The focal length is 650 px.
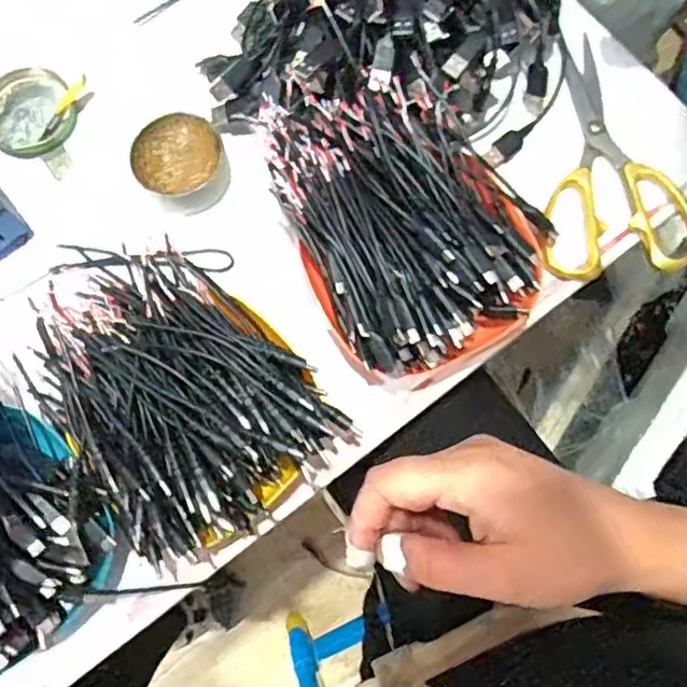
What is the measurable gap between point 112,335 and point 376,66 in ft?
0.762

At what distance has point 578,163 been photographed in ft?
1.472

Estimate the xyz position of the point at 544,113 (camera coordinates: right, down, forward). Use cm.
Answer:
(14.2, -16.3, 46.3)

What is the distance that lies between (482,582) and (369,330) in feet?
0.508

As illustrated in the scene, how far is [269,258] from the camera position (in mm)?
447

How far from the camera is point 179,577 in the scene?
396mm

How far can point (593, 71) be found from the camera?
0.467m

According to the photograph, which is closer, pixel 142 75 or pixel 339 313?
pixel 339 313

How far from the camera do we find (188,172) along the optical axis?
442mm

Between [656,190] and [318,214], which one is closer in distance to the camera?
[318,214]

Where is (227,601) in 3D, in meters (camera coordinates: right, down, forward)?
(-0.150, 0.335, 0.849)

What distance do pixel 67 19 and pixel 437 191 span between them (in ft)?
1.074

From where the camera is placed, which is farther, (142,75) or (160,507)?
(142,75)

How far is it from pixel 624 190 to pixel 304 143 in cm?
21.9

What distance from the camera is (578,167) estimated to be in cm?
44.5

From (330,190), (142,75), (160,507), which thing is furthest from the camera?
(142,75)

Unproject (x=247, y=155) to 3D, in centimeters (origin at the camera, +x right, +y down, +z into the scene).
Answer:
(-6.9, -13.4, 46.6)

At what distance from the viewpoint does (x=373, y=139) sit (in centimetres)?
40.6

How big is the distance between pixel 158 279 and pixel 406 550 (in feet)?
0.695

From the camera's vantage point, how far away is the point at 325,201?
38.6 cm

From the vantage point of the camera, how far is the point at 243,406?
1.194 feet

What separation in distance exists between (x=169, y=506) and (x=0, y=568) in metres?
0.094

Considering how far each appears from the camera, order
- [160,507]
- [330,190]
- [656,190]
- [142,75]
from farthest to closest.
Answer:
[142,75], [656,190], [330,190], [160,507]
